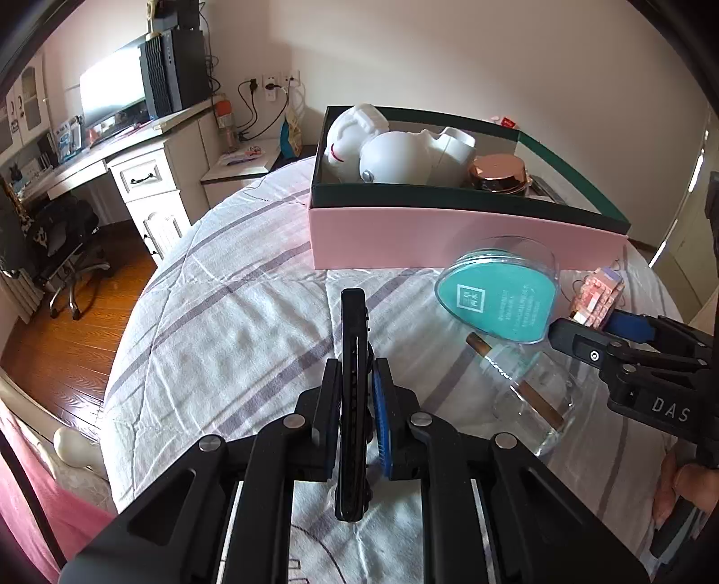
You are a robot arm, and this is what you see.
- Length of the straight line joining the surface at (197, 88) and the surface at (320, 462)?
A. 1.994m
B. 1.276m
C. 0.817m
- B. 1.276m
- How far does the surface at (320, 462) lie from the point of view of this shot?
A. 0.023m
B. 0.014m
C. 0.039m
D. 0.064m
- D. 0.064m
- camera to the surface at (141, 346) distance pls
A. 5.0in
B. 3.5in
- A. 5.0in
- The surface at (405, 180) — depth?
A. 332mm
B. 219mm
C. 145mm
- C. 145mm
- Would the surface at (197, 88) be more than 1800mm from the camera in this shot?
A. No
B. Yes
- A. No
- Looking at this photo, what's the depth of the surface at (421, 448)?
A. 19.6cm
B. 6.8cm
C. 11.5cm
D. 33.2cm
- B. 6.8cm
